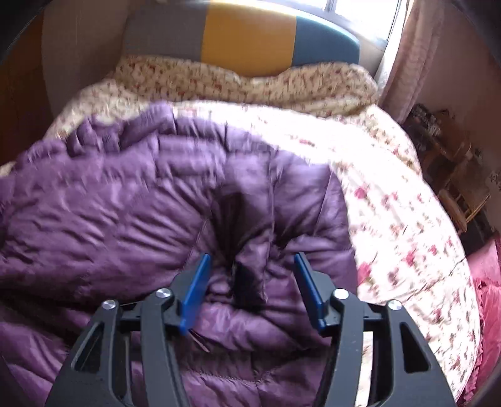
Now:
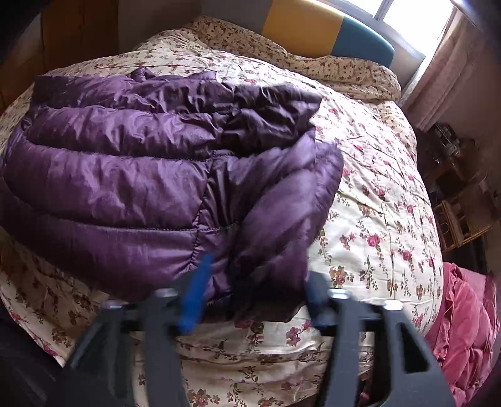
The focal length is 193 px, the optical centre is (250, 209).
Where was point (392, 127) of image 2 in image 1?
[386, 143]
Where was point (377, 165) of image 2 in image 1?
[429, 269]
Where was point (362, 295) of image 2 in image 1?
out of view
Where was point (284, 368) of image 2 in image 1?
out of view
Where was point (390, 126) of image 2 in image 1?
[383, 140]
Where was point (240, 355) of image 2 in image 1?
out of view
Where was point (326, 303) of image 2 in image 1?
on the gripper
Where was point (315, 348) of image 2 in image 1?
out of view
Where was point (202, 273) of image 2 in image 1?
on the gripper
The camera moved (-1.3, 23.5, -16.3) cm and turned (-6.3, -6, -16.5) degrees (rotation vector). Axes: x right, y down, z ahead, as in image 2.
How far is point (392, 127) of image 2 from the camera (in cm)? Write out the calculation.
In image 1: (386, 143)
Lens distortion: too large to triangulate
Estimated depth ~ 65.9 cm
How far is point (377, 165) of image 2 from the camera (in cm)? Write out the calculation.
In image 1: (429, 269)
Lens distortion: too large to triangulate
Estimated depth ~ 32.7 cm
